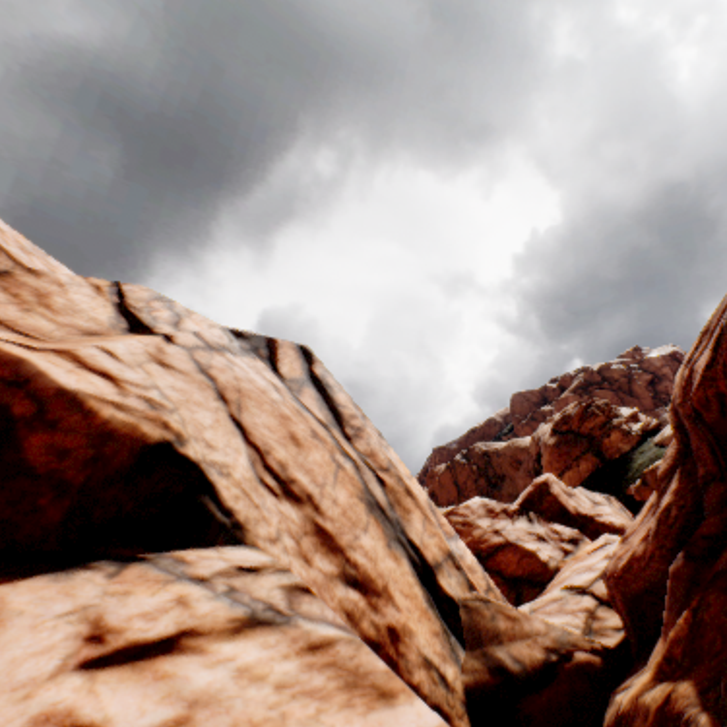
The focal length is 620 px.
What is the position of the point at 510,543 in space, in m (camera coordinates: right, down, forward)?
(7.16, 8.58, 29.21)

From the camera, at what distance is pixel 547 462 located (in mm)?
71423

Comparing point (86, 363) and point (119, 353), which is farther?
point (119, 353)

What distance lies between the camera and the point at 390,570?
1472 cm

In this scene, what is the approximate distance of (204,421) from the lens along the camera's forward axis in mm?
12063

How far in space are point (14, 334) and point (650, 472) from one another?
5330cm

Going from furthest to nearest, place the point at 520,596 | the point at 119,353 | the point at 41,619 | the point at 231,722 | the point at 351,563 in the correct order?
the point at 520,596
the point at 351,563
the point at 119,353
the point at 41,619
the point at 231,722

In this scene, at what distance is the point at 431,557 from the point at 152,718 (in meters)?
11.3

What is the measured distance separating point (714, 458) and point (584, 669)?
6.44 metres

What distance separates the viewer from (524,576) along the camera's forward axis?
2804cm

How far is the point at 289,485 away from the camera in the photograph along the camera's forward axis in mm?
13606

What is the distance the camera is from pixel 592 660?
14.2 meters

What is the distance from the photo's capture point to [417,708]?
265 inches

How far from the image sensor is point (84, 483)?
9547mm

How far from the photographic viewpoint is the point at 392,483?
58.0 feet

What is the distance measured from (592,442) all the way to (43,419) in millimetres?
67531

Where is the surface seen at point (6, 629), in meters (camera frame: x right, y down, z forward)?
(-3.71, 2.81, 7.35)

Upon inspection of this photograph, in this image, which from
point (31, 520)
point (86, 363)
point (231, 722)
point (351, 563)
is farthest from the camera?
point (351, 563)

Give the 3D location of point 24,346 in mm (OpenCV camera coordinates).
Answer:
(-5292, -302, 10771)

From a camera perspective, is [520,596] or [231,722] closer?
[231,722]

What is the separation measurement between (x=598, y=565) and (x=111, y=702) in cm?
1914

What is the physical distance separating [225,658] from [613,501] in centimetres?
3632
